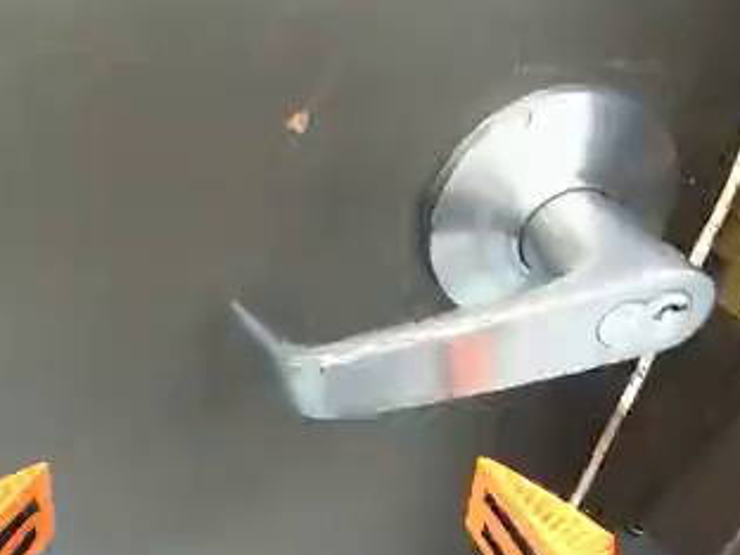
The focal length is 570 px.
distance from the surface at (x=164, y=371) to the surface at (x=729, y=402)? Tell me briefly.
Measured in 3D, the distance from the surface at (x=164, y=371) to the surface at (x=729, y=402) is 19.5 cm.
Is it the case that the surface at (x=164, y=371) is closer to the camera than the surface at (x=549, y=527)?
No.
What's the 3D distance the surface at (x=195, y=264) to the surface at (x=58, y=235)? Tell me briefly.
From the surface at (x=195, y=264) to the surface at (x=58, y=235) it is 4.3 cm.
